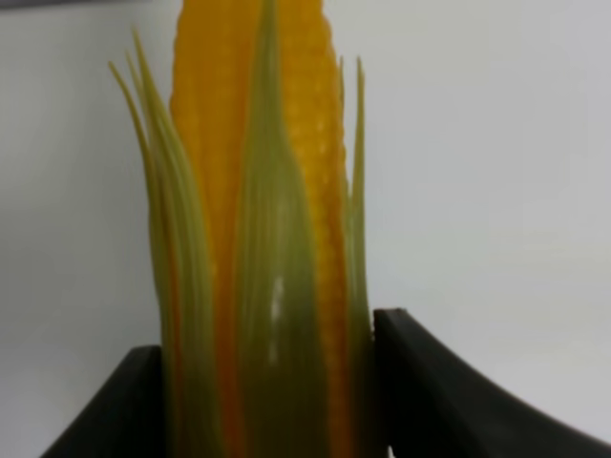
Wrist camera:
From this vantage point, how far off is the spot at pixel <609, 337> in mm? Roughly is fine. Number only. 231
